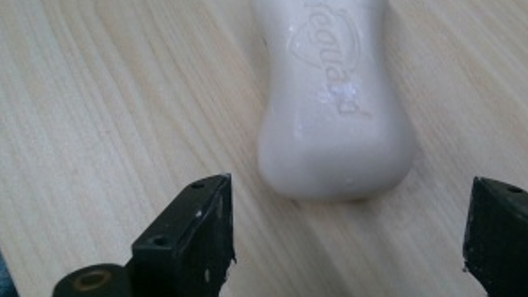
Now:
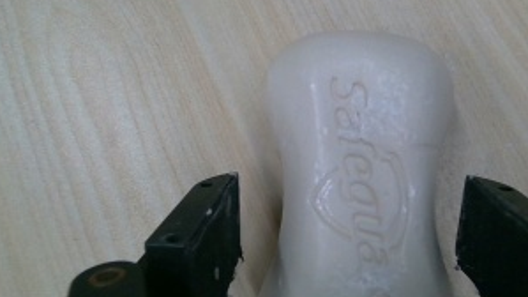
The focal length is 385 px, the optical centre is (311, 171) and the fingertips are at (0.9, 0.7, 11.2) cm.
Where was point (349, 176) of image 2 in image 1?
[314, 27]
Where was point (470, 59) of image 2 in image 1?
out of view
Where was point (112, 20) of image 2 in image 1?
out of view
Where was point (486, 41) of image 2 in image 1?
out of view
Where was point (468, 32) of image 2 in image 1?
out of view
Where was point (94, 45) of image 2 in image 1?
out of view
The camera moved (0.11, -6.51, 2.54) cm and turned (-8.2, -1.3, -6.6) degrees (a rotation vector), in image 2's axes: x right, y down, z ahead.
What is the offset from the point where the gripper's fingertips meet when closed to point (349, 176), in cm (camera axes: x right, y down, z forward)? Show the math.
Match in image 1: (314, 27)
Lens distortion: small
Without the rotation = (314, 27) rotated by (8.2, 1.3, 6.6) degrees = (344, -38)
Shift in y = -38 - 176 = -214 px
Pixels from centre = -38 - 171 = -209 px
Depth = (focal length * move down - pixels from centre * move ahead) / shift = (385 * (-6.51) - (-209) * 2.54) / (-214) = (-2506.35 - (-530.86)) / (-214) = -1975.49 / (-214) = 9.2 cm
Right of the camera = (x - centre x) * depth / focal length = (349 - 311) * 9.2 / 385 = 0.9 cm
Down from the camera = (y - centre y) * depth / focal length = (176 - 171) * 9.2 / 385 = 0.1 cm
Offset = (right, down, depth) - fingertips = (0.9, 0.1, 9.2) - (0.9, 0.7, 11.2) = (0.0, -0.6, -2.0) cm
Would closing now pinch that exact spot? maybe
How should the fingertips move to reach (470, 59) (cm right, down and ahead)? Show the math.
Match in image 1: out of view, so can't triangulate
Depth ~ 12.9 cm
Right of the camera = (x - centre x) * depth / focal length = (470 - 311) * 12.9 / 385 = 5.3 cm
Down from the camera = (y - centre y) * depth / focal length = (59 - 171) * 12.9 / 385 = -3.8 cm
Offset = (right, down, depth) - fingertips = (5.3, -3.8, 12.9) - (0.9, 0.7, 11.2) = (4.4, -4.5, 1.7) cm
Would closing now pinch that exact spot? no
